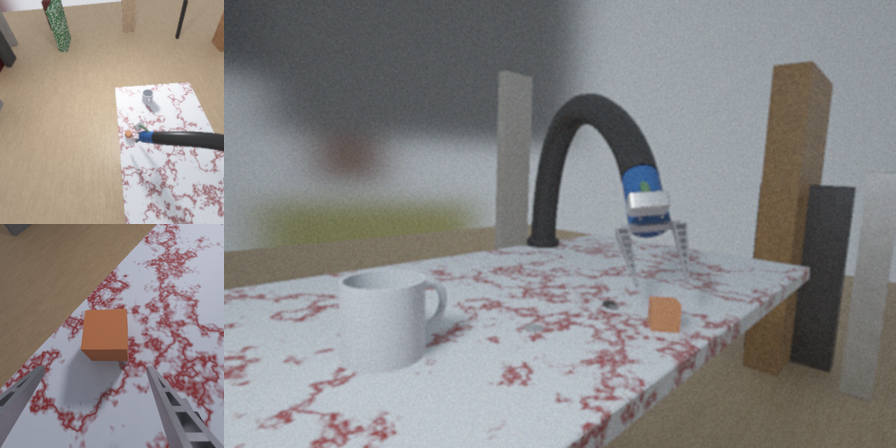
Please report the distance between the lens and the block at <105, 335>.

0.124 meters, roughly.

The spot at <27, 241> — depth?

Approximately 1.396 meters.

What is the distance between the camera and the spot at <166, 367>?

Around 0.143 meters.

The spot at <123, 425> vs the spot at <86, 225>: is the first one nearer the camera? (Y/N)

Y.

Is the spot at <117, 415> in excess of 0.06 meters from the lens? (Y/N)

Y.

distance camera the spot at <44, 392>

That's 0.149 meters.

